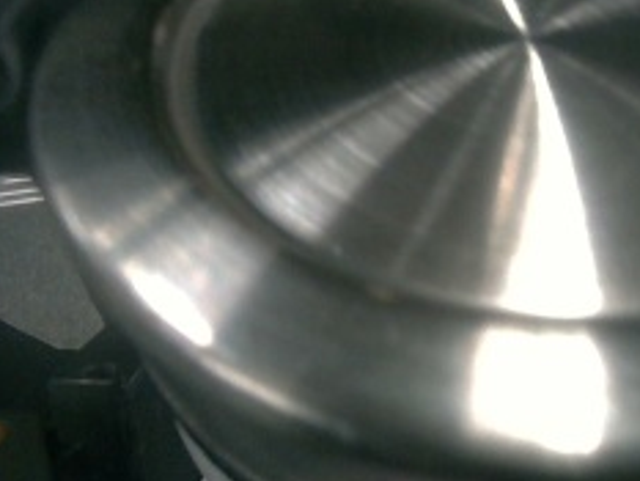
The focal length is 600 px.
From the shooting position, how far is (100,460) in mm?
77

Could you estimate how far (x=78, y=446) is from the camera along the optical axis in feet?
0.247

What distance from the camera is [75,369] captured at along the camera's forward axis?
0.074 meters

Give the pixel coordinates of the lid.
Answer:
(526, 202)

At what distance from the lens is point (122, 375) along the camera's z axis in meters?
0.074
